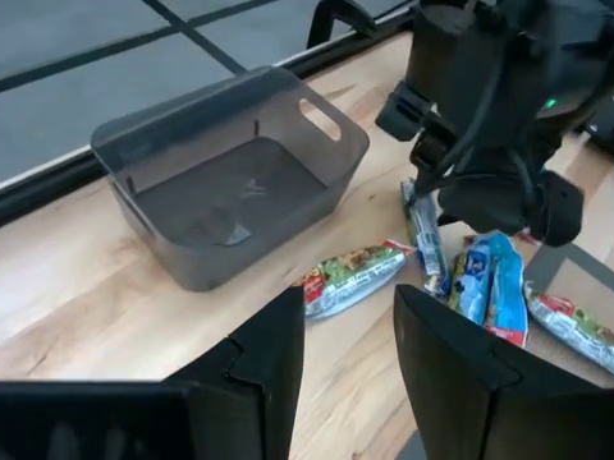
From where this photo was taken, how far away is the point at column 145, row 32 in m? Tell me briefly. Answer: About 2.05 m from the camera.
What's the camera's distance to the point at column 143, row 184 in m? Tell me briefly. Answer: It's 0.38 m away.
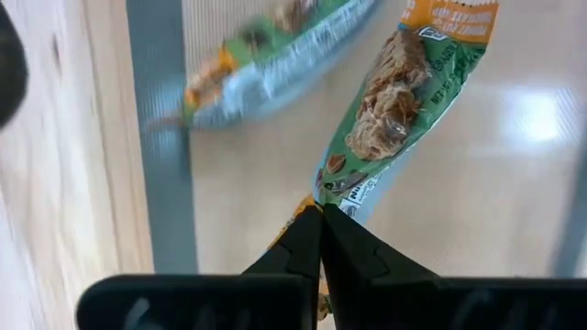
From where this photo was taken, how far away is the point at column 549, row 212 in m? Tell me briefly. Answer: About 0.20 m from the camera.
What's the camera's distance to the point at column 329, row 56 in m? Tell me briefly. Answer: It's 0.16 m away.
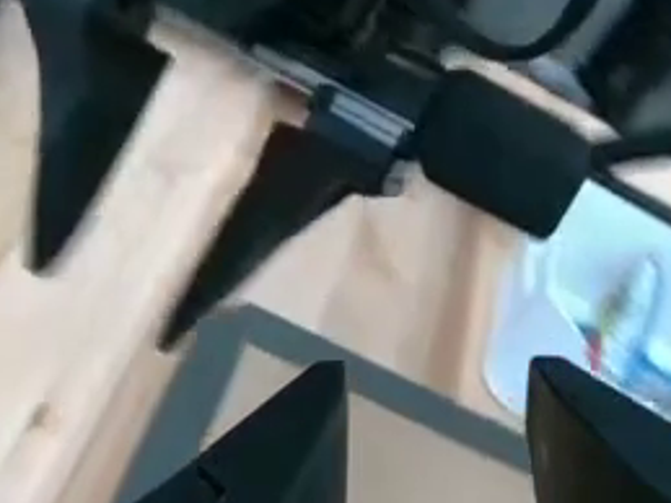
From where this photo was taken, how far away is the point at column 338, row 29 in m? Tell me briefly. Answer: About 0.21 m from the camera.
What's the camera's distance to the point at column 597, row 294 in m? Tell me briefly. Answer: It's 0.57 m away.
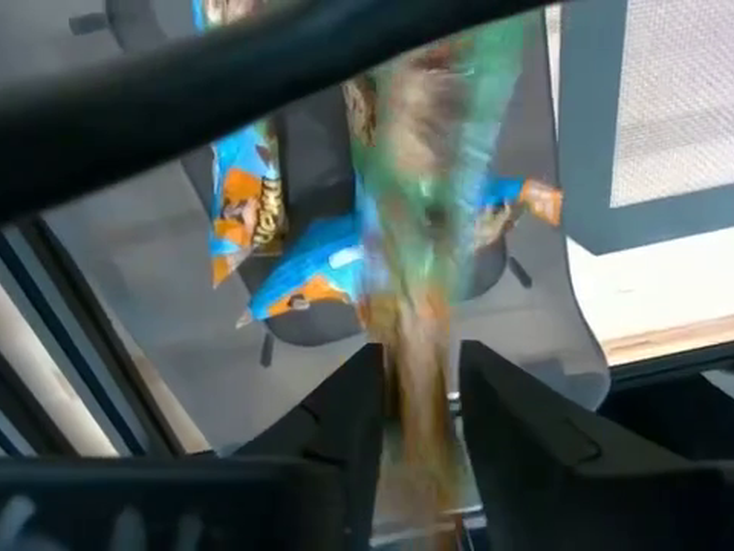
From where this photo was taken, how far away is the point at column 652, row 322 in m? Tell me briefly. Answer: About 0.28 m from the camera.
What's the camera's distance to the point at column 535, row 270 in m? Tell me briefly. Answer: It's 0.25 m away.
